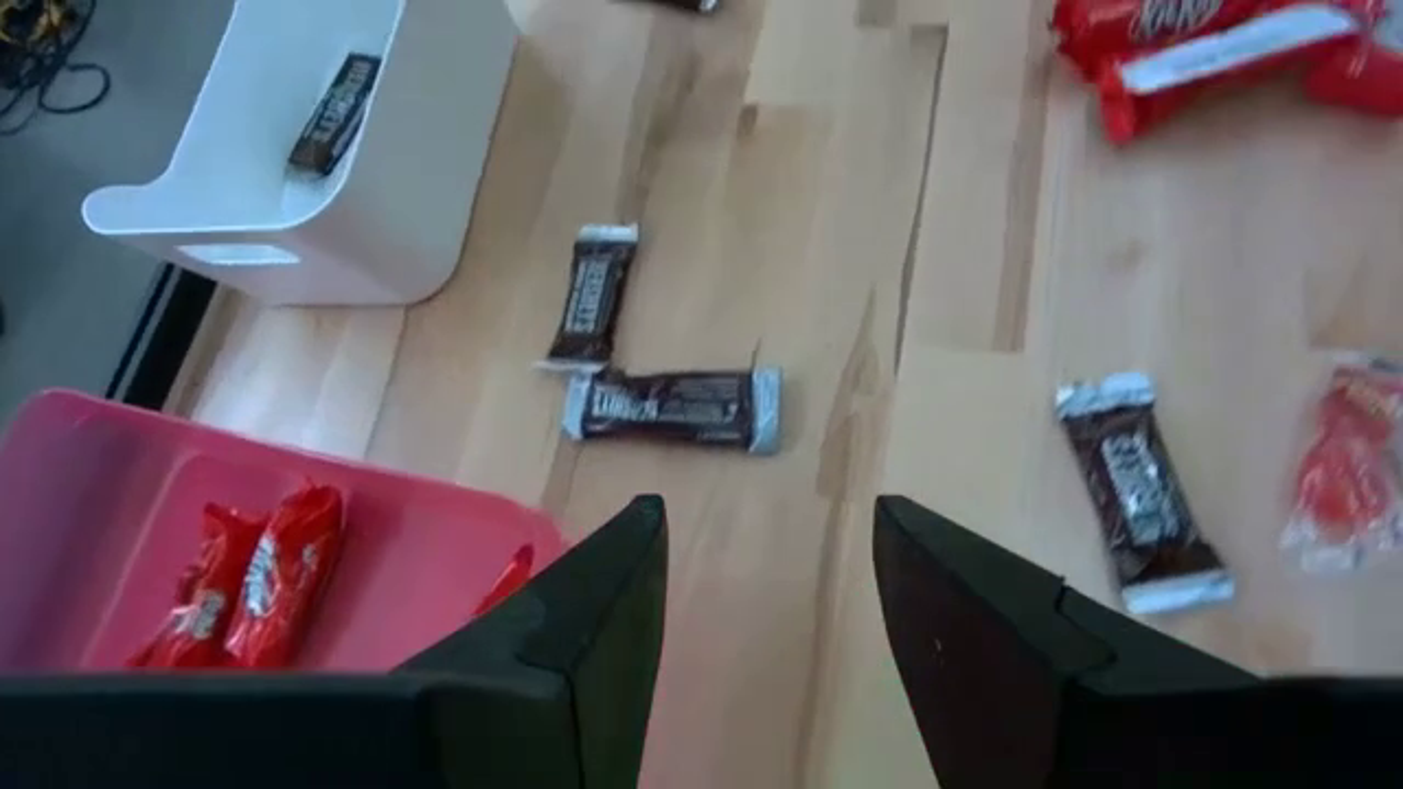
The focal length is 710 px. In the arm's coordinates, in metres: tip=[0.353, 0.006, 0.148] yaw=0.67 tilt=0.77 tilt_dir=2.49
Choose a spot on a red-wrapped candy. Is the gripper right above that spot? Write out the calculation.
Red-wrapped candy: at (299, 544)
Going straight down, the gripper lands at: (842, 620)
Error right in the picture ≈ -0.217 m
Error up in the picture ≈ 0.033 m
Picture right, in the arm's axes = (cos(yaw), sin(yaw)) = (cos(0.67), sin(0.67)) = (0.784, 0.621)
Picture up, in the arm's axes = (-sin(yaw), cos(yaw)) = (-0.621, 0.784)
Move = error right * picture right + error up * picture up = -0.217 * (0.784, 0.621) + 0.033 * (-0.621, 0.784) = (-0.191, -0.109) m
Goal = tip + move = (0.353, 0.006) + (-0.191, -0.109) = (0.162, -0.103) m
Length of the move = sqrt((-0.191)^2 + (-0.109)^2) = 0.220 m
Lined up (within 0.02 m)? 0.220 >= 0.02, so no
